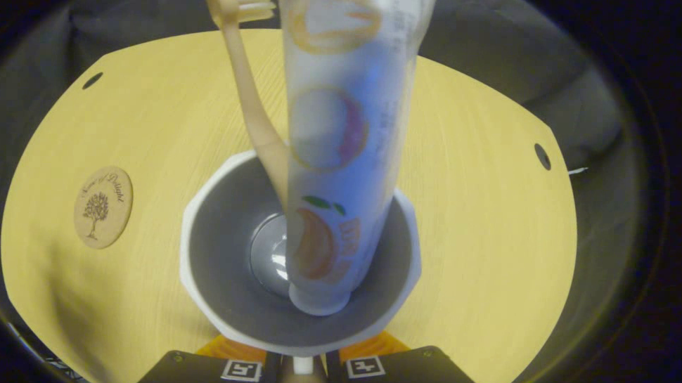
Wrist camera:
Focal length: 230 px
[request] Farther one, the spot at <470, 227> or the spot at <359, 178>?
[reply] the spot at <470, 227>
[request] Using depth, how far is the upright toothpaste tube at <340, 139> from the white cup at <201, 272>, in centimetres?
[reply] 6.1 cm
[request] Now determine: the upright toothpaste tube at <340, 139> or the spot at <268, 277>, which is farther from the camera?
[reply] the spot at <268, 277>
